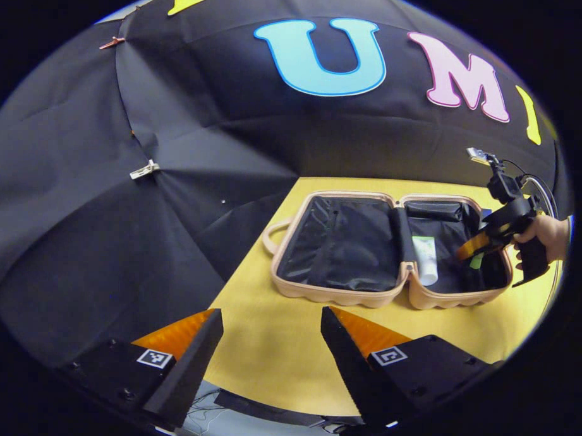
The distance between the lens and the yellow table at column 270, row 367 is 23 cm.
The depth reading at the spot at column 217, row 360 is 24 cm.
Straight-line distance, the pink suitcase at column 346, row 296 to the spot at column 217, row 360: 25 cm.
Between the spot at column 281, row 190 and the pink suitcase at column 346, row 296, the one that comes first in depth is the pink suitcase at column 346, row 296.
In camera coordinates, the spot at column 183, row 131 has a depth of 54 cm.
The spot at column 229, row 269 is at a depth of 79 cm.
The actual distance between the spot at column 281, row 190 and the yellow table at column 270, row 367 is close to 65 cm.
